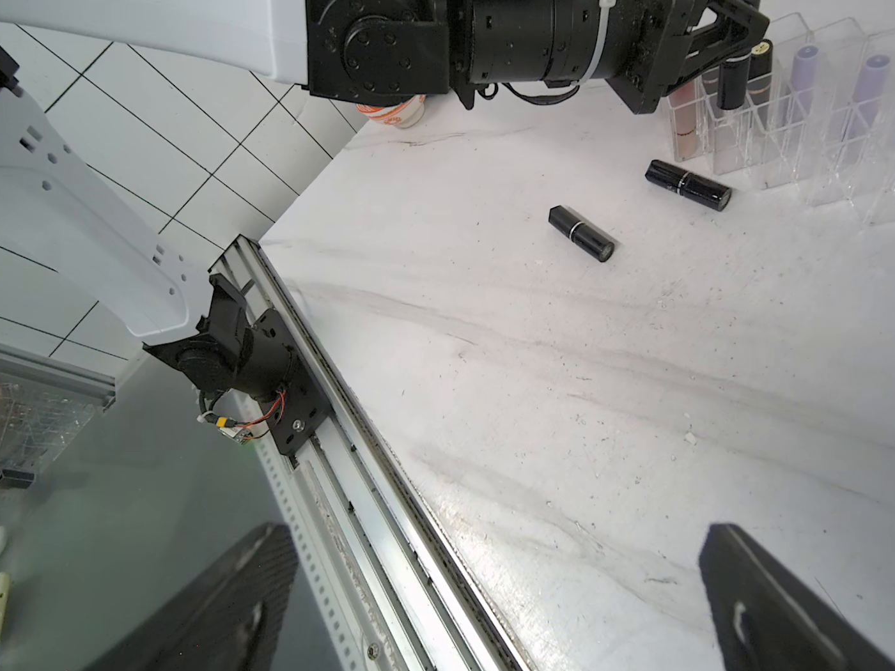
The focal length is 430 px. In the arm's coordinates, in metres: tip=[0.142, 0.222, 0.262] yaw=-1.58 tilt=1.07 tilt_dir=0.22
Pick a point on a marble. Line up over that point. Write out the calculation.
Marble: at (865, 393)
Going straight down, the gripper lands at: (641, 576)
Offset right in the image ≈ 0.161 m
Offset up in the image ≈ 0.097 m
Image right, in the arm's axes = (cos(yaw), sin(yaw)) = (cos(-1.58), sin(-1.58)) = (-0.009, -1.000)
Image up, in the arm's axes = (-sin(yaw), cos(yaw)) = (1.000, -0.009)
Move = offset right × image right + offset up × image up = 0.161 × (-0.009, -1.000) + 0.097 × (1.000, -0.009) = (0.096, -0.162) m
Target = tip + move = (0.142, 0.222) + (0.096, -0.162) = (0.238, 0.060) m
Length of the move = √(0.096² + (-0.162)²) = 0.188 m
Lined up before moving (within 0.02 m)? 0.188 ≥ 0.02, so no
